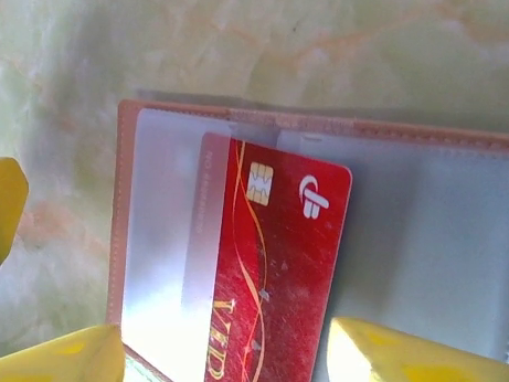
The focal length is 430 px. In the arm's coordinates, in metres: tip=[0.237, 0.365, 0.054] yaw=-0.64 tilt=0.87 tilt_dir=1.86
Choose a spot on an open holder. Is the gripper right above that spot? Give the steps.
Open holder: pixel (446, 240)
Spot straight below the gripper: (309, 308)
Offset right in the image ≈ 0.034 m
Offset up in the image ≈ 0.020 m
Image right, in the arm's axes = (cos(yaw), sin(yaw)) = (cos(-0.64), sin(-0.64)) = (0.802, -0.597)
Image up, in the arm's axes = (-sin(yaw), cos(yaw)) = (0.597, 0.802)
Move = offset right × image right + offset up × image up = 0.034 × (0.802, -0.597) + 0.020 × (0.597, 0.802) = (0.039, -0.004) m
New position = tip + move = (0.237, 0.365) + (0.039, -0.004) = (0.276, 0.361) m
Distance to move = √(0.039² + (-0.004)²) = 0.039 m
Lined up (within 0.02 m)? 0.039 ≥ 0.02, so no
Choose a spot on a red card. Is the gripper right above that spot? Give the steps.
Red card: pixel (275, 284)
Spot straight below the gripper: (309, 308)
Offset right in the image ≈ -0.011 m
Offset up in the image ≈ 0.005 m
Image right, in the arm's axes = (cos(yaw), sin(yaw)) = (cos(-0.64), sin(-0.64)) = (0.802, -0.597)
Image up, in the arm's axes = (-sin(yaw), cos(yaw)) = (0.597, 0.802)
Move = offset right × image right + offset up × image up = -0.011 × (0.802, -0.597) + 0.005 × (0.597, 0.802) = (-0.006, 0.011) m
New position = tip + move = (0.237, 0.365) + (-0.006, 0.011) = (0.231, 0.376) m
Distance to move = √((-0.006)² + 0.011²) = 0.013 m
Lined up (within 0.02 m)? 0.013 < 0.02, so yes
